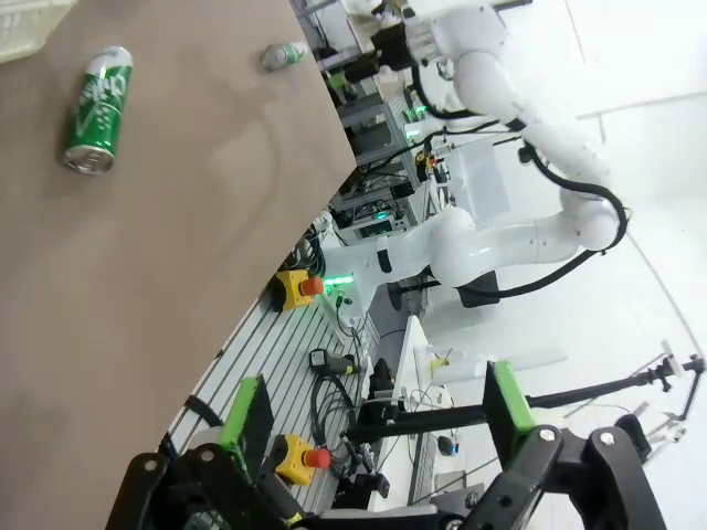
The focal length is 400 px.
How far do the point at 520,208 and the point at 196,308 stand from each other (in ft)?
10.283

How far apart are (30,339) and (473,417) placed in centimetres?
62.6

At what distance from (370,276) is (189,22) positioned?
2.252 ft

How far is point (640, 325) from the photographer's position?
7.513ft

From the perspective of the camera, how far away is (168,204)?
0.431 metres

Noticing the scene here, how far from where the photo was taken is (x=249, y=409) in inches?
4.71

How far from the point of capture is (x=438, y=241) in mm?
890

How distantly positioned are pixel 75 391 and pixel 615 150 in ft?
13.459

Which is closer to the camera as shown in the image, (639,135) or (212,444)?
(212,444)

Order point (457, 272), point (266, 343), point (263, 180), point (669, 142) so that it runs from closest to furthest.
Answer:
point (263, 180) → point (266, 343) → point (457, 272) → point (669, 142)

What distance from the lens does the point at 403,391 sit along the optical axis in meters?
1.086

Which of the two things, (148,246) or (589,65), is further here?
(589,65)

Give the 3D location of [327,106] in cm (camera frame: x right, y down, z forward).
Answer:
(-7.1, -41.8, 95.3)

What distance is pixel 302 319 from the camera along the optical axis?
91.1 centimetres

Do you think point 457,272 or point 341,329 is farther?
point 341,329

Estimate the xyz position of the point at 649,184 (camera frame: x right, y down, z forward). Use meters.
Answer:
(2.909, -0.860, 3.152)

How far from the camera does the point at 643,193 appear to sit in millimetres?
3230

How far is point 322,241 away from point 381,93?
163.6 cm

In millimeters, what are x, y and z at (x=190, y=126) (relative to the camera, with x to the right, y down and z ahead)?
(-223, -196, 486)

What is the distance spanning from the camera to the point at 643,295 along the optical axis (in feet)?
8.079

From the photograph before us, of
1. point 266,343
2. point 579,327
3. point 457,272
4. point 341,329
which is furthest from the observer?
point 579,327

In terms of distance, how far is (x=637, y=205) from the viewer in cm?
330.5

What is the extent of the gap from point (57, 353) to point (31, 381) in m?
0.037
